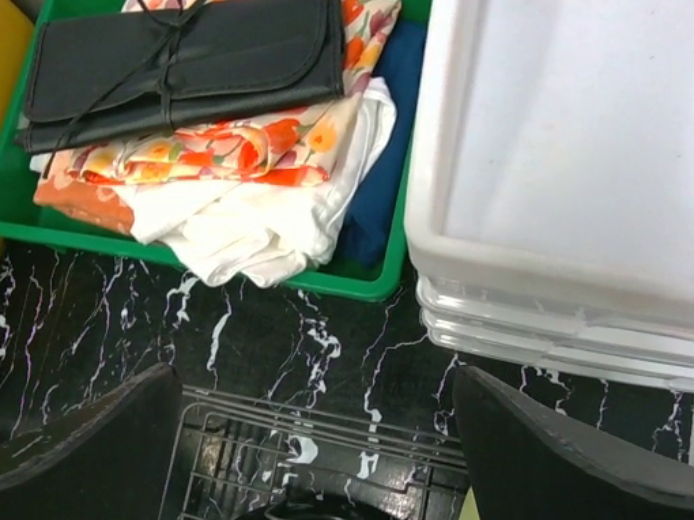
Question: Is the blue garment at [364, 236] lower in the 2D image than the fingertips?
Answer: no

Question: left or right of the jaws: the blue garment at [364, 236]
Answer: right

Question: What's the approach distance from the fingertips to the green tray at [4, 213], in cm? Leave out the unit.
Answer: 28.8

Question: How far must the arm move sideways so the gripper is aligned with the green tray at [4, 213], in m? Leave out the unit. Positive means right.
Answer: -0.277

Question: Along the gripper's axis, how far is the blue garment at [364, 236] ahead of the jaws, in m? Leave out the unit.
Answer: 0.203

